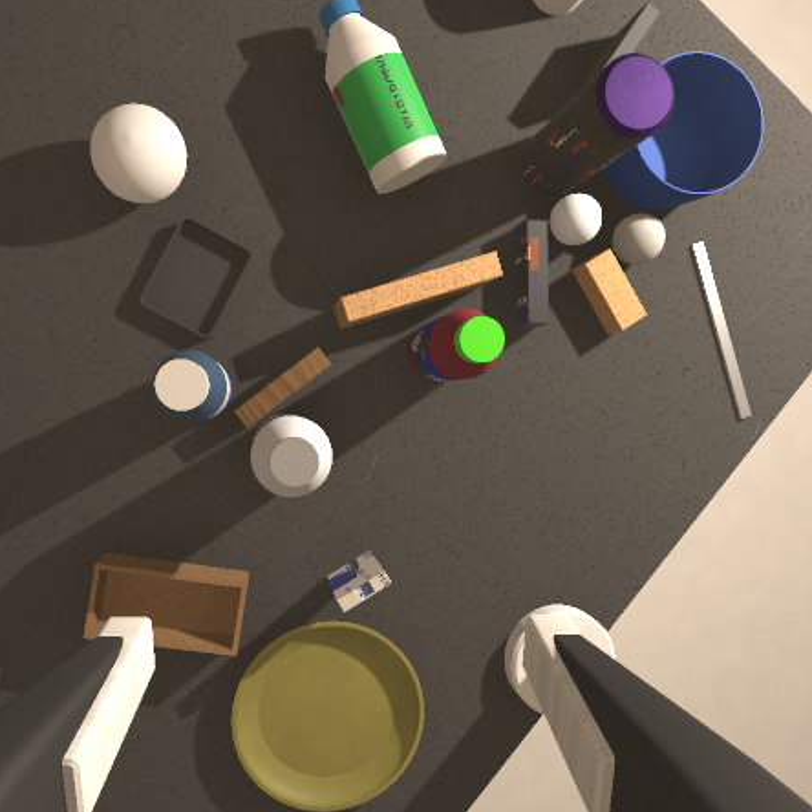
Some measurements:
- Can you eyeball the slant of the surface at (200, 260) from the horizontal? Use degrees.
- ~0°
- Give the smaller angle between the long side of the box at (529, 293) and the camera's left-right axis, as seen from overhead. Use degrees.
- ~89°
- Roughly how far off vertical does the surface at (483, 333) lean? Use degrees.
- ~90°
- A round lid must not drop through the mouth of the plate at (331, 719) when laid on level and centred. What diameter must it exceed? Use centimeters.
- ~14.7 centimetres
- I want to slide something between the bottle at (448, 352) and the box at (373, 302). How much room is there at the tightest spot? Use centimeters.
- ~1.6 centimetres
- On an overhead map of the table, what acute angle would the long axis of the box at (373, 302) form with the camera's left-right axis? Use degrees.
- ~17°
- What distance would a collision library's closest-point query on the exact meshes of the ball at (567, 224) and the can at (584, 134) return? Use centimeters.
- ~0.5 centimetres
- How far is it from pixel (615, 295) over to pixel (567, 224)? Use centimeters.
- ~7.0 centimetres
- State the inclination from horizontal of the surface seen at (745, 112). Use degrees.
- ~88°
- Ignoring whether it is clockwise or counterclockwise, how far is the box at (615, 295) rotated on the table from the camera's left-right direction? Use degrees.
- ~58°
